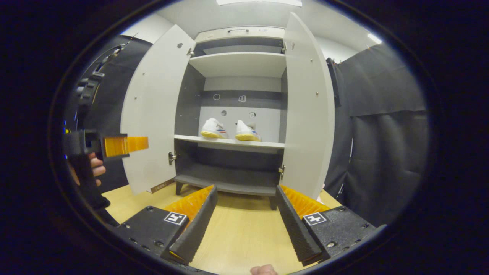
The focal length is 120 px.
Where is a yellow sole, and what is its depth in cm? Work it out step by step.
Location: (246, 136)
Edge pixels: (235, 136), (257, 137)
Size in pixels = sqrt((257 - 235)^2 + (137 - 136)^2) = 22 px
True size ≈ 8.2 cm
Depth = focal length * true size / size in pixels = 120 * 8.2 / 22 = 44.7 cm
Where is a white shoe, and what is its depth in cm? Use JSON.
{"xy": [212, 129], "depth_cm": 44.3}
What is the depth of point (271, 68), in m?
0.551
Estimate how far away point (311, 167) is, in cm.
21.1
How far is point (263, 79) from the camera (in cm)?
67.3
